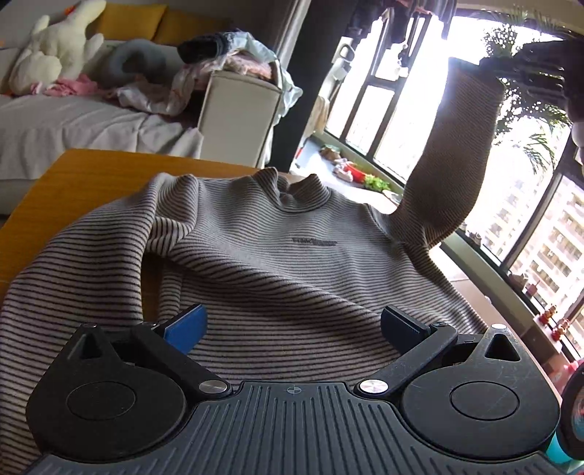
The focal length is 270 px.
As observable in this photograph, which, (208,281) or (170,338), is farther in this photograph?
(208,281)

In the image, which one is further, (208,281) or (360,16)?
(360,16)

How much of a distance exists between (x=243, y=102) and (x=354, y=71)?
11.334 feet

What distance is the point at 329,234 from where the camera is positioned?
297 mm

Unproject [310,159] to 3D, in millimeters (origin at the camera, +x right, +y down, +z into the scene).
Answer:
(195, -896, 2864)

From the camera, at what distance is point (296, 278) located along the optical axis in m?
0.212

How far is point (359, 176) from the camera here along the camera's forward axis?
263.0 centimetres

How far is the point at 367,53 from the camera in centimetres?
301.6

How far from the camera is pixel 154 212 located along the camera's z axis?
0.172 meters

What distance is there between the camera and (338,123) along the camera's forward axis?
12.060 feet

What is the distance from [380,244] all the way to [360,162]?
9.679 ft

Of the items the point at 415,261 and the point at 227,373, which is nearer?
the point at 227,373

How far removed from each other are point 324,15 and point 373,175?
198.5cm

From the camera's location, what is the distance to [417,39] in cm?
221.4

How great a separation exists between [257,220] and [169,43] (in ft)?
4.708

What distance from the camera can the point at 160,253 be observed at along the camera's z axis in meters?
0.163

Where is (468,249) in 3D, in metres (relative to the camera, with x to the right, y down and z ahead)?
(1.364, 0.049, 1.805)

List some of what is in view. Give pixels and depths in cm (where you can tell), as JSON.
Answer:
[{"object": "grey-brown striped knit sweater", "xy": [277, 270]}, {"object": "orange wooden table", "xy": [84, 175], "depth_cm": 24.0}]
